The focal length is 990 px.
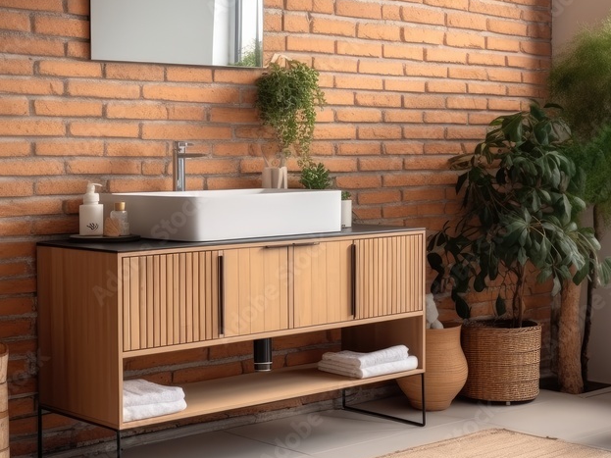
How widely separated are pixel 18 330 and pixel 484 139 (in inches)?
91.1

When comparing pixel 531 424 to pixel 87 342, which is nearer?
pixel 87 342

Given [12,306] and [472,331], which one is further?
[472,331]

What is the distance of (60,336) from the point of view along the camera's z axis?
3.36 m

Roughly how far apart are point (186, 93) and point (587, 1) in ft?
7.17

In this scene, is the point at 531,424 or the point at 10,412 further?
the point at 531,424

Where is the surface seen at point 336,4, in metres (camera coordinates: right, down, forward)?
(0.13, -0.95, 4.16)

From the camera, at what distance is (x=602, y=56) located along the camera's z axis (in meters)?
4.35

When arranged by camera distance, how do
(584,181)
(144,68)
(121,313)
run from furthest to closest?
(584,181) → (144,68) → (121,313)

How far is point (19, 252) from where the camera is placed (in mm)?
3412

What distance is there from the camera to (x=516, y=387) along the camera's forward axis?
4354 mm

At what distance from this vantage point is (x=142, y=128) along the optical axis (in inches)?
144

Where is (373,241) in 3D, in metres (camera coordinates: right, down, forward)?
(0.26, 0.05, 3.75)

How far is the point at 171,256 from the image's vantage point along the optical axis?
319cm

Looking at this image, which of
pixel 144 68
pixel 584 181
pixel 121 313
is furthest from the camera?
pixel 584 181

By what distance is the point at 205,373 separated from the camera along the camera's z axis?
3.85 m

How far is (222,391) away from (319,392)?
52 centimetres

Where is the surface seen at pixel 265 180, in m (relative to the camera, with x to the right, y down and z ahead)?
(-0.16, -0.19, 3.88)

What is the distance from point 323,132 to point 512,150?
0.83 metres

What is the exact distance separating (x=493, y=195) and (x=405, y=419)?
3.44ft

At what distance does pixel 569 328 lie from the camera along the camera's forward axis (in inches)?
181

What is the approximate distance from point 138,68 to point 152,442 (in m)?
1.41

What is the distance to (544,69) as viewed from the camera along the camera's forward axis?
4.99m
